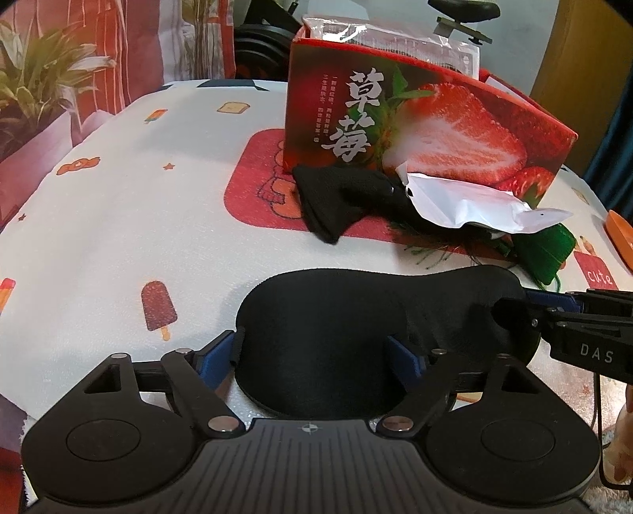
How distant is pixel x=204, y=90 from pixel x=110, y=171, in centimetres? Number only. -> 26.8
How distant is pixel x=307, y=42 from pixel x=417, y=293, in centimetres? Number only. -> 20.0
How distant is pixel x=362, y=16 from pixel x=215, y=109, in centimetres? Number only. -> 96.2
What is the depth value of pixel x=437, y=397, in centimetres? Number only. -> 6.9
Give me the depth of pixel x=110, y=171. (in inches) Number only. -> 10.3
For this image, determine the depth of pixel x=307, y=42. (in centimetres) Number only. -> 18.0
